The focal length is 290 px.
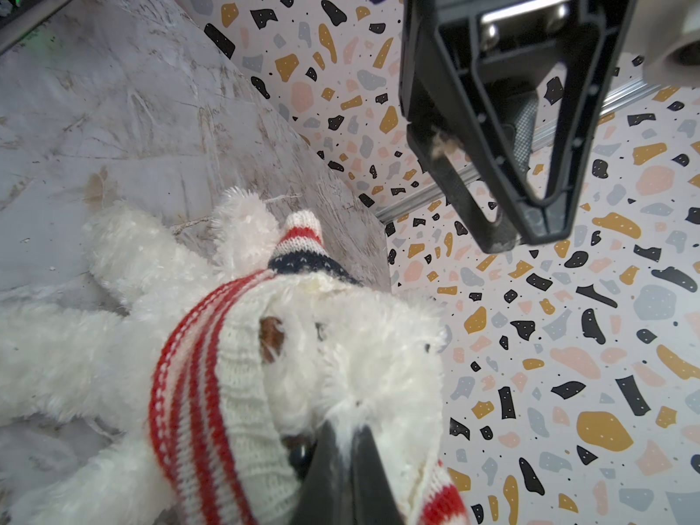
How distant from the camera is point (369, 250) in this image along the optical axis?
747mm

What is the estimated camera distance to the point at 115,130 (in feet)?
1.024

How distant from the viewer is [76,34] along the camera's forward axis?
31.0 cm

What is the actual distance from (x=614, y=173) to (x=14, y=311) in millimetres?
902

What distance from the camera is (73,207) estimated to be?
0.259 meters

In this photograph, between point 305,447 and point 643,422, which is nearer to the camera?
point 305,447

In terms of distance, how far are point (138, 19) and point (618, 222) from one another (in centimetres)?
85.9

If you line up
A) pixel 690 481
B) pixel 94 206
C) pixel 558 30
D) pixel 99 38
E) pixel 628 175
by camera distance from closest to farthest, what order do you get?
pixel 558 30, pixel 94 206, pixel 99 38, pixel 690 481, pixel 628 175

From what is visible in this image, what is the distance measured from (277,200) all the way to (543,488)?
62.8 centimetres

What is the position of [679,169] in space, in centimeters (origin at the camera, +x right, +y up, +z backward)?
(61.6, 16.4, -56.0)

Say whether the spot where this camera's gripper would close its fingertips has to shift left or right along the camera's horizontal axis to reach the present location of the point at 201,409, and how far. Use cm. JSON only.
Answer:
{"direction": "left", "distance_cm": 4.1}

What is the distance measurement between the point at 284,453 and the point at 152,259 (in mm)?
169

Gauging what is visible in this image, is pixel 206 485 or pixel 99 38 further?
pixel 99 38

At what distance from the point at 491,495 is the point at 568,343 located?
0.288 m

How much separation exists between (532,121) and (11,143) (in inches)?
15.03

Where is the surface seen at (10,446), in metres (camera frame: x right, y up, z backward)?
(-0.221, -0.112, -0.190)

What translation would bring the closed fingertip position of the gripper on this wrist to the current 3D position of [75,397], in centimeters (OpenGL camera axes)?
(-16.3, -2.7, -8.1)

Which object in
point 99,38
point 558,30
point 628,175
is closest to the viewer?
point 558,30

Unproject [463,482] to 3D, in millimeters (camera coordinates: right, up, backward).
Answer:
(211, -383, -554)

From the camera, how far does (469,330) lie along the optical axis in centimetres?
66.1

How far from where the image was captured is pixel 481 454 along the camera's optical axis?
1.823 ft

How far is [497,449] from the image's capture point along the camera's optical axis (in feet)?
1.795

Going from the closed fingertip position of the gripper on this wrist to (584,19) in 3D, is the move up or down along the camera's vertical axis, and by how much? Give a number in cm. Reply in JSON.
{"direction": "up", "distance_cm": 12.2}

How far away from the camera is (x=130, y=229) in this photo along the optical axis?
0.211m

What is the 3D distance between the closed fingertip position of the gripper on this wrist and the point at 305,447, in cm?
1.8

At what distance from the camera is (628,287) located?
535mm

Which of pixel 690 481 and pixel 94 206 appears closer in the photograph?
pixel 94 206
